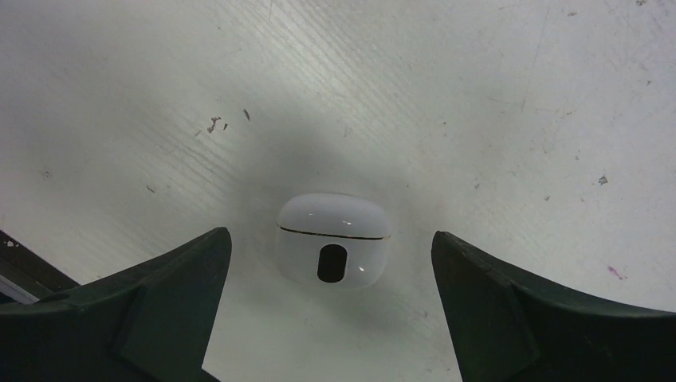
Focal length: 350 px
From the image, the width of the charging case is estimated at 5.3 centimetres.
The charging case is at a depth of 15.7 centimetres.
